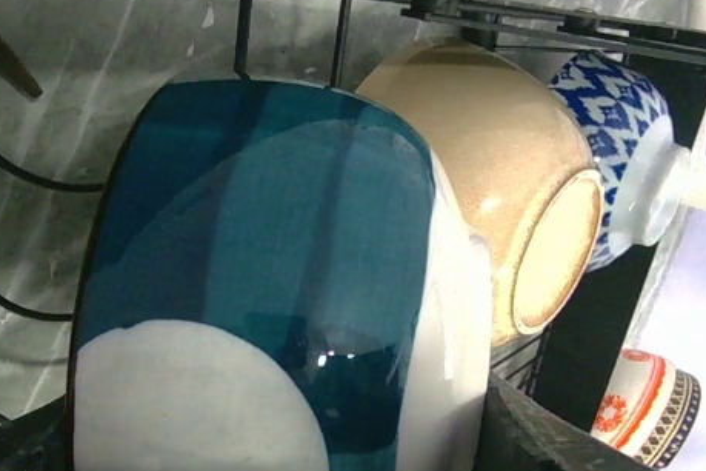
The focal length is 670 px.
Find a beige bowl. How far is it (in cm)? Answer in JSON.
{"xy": [494, 122], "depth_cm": 19.5}
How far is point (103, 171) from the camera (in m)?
0.184
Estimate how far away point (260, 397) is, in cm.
9.2
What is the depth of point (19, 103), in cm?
16.0
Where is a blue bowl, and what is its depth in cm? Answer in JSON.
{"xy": [277, 385], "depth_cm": 9.2}
